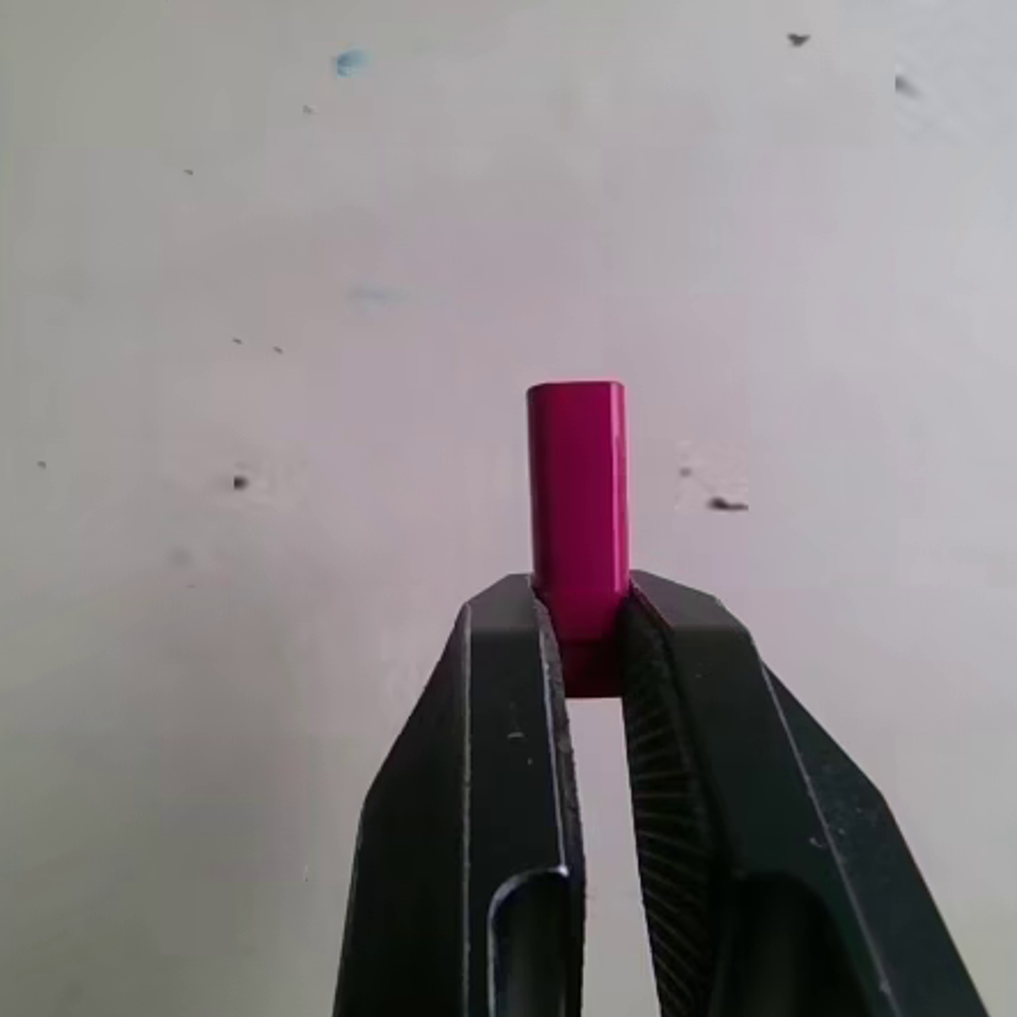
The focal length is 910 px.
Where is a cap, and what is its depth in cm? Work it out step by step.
Location: (577, 503)
Opposite edges: (575, 384), (583, 694)
Apparent size = sqrt((583 - 575)^2 + (694 - 384)^2) = 310 px
True size: about 3.2 cm
Distance = focal length * true size / apparent size = 910 * 3.2 / 310 = 9.4 cm
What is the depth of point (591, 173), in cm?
14.8
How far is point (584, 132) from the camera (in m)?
0.149
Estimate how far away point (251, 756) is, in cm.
11.8
